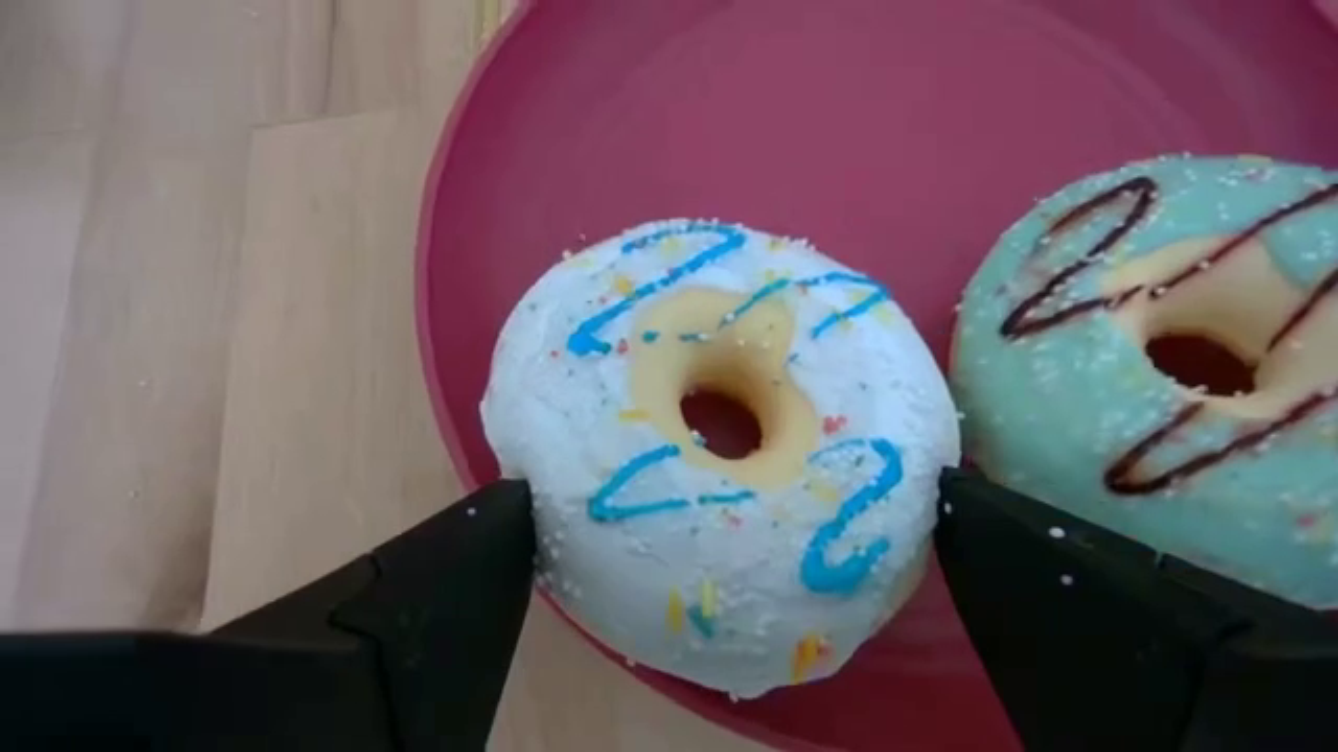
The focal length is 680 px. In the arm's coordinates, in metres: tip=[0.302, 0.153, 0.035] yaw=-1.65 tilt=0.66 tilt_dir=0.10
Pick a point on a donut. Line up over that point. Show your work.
Donut: pixel (732, 560)
Going straight down, the gripper lands at: (736, 494)
Offset right in the image ≈ 0.000 m
Offset up in the image ≈ -0.010 m
Image right, in the arm's axes = (cos(yaw), sin(yaw)) = (cos(-1.65), sin(-1.65)) = (-0.079, -0.997)
Image up, in the arm's axes = (-sin(yaw), cos(yaw)) = (0.997, -0.079)
Move = offset right × image right + offset up × image up = 0.000 × (-0.079, -0.997) + (-0.010) × (0.997, -0.079) = (-0.010, 0.001) m
New position = tip + move = (0.302, 0.153) + (-0.010, 0.001) = (0.292, 0.154) m
Length of the move = √((-0.010)² + 0.001²) = 0.010 m
Lined up already (within 0.02 m)? 0.010 < 0.02, so yes
